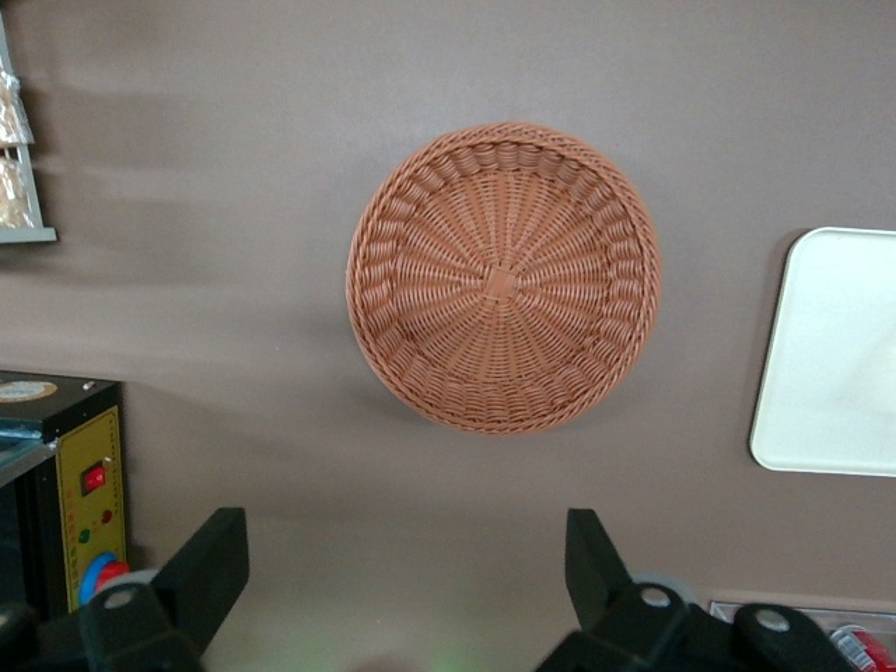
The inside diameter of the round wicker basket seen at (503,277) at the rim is 0.274 metres.
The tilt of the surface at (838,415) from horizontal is 0°.
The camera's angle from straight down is 12°.
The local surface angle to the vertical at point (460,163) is 34°.
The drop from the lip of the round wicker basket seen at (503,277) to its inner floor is 0.056 metres.
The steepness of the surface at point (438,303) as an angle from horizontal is 5°.
